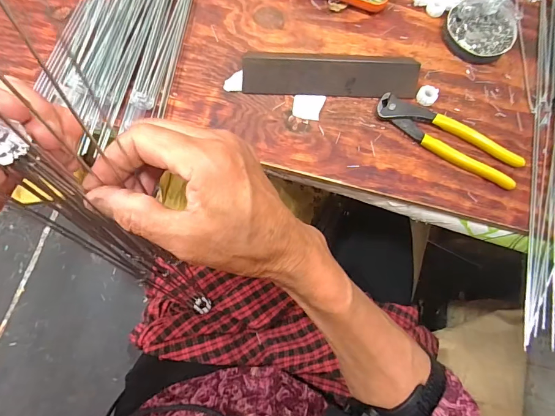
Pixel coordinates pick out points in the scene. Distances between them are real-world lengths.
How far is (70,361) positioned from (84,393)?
0.326 feet

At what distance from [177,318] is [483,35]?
521 mm

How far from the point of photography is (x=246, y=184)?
0.21 m

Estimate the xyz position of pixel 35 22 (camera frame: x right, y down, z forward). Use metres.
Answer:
(-0.275, -0.211, 0.433)

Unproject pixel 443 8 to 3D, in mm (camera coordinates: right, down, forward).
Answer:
(201, -240, 432)

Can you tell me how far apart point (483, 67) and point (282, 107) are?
244 mm

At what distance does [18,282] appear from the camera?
1.09 meters

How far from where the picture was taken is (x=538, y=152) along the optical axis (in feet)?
1.29

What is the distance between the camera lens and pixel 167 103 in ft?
1.36

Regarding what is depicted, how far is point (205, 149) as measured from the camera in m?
0.20

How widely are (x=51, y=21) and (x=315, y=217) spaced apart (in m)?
0.79

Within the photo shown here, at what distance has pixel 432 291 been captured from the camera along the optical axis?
109.9 centimetres

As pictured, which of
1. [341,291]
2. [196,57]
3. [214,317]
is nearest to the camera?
[341,291]

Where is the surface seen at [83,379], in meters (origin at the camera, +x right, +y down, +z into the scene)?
(-0.546, 0.485, 1.064)

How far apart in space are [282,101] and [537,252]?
12.38 inches

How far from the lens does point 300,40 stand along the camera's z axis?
0.43 meters

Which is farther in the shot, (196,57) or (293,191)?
(293,191)

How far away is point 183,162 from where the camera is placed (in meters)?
0.20

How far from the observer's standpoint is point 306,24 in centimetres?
43.7

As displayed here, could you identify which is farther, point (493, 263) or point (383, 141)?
point (493, 263)

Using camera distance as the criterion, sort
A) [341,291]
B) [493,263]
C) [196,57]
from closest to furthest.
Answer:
[341,291] → [196,57] → [493,263]

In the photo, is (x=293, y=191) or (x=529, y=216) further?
(x=293, y=191)

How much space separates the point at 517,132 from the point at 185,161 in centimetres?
38.5
